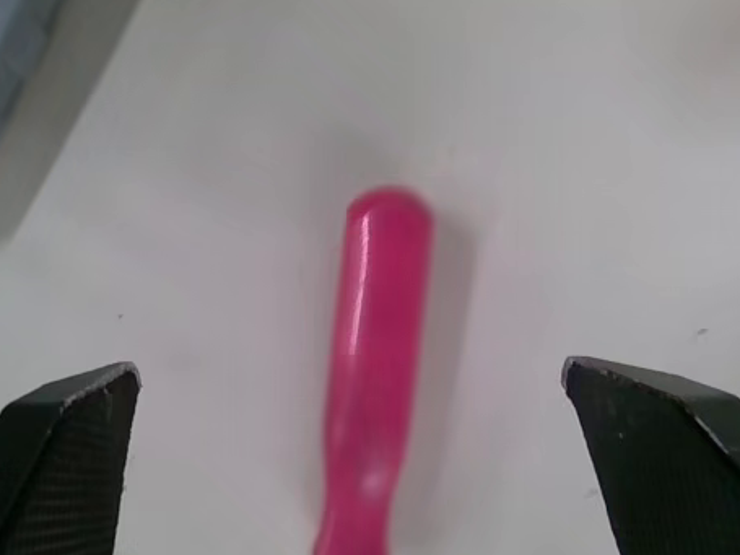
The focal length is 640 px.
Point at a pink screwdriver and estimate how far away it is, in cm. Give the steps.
Location: (374, 380)
Edges: (323, 448), (404, 458)
Apparent size = sqrt((404 - 323)^2 + (458 - 448)^2) = 82 px
Physical size ≈ 1.9 cm
Distance = focal length * physical size / apparent size = 640 * 1.9 / 82 = 14.8 cm
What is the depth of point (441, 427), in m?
0.148
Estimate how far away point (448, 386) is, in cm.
14.8
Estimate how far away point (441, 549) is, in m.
0.146
